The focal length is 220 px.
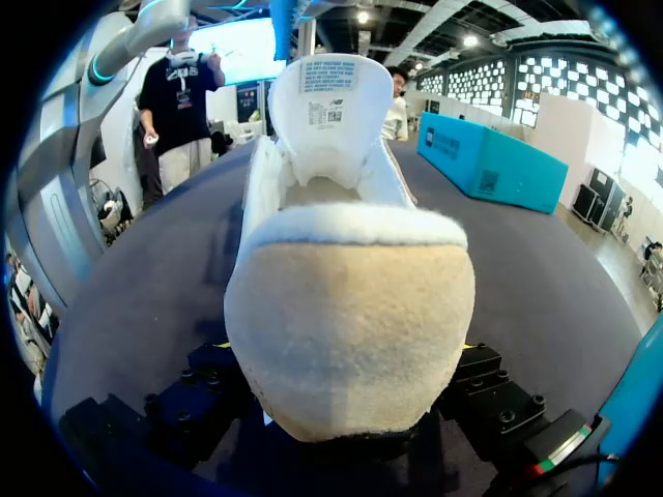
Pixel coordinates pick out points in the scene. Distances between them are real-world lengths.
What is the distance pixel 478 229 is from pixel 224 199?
397mm

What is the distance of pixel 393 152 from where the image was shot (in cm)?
58.5

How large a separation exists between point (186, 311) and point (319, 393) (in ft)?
0.544

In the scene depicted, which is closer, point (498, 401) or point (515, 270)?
point (498, 401)

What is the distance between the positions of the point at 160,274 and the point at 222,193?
21.0 centimetres

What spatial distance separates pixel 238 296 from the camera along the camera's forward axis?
53mm

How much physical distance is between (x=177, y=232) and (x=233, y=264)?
0.138 metres

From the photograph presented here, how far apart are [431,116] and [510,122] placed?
6448mm

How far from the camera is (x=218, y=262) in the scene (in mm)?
197

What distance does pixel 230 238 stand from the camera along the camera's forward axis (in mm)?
230

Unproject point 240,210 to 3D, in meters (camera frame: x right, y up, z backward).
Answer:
(-0.151, 0.063, -0.283)

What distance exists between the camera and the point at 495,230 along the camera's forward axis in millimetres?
270

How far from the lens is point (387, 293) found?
0.048m

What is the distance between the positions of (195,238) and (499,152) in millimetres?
502

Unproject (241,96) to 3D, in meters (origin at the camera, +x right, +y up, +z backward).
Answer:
(-2.339, 3.547, -3.530)

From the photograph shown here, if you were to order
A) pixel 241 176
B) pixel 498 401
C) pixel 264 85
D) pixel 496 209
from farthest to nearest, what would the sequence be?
pixel 264 85
pixel 241 176
pixel 496 209
pixel 498 401

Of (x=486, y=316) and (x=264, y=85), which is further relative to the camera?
(x=264, y=85)

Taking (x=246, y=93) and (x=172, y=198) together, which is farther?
(x=246, y=93)

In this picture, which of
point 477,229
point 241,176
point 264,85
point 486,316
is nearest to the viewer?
point 486,316

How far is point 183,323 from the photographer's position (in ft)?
0.451

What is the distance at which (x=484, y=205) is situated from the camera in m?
0.337

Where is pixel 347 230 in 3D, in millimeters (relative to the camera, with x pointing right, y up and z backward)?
(0, 6, -50)

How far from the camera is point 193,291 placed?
0.541 ft
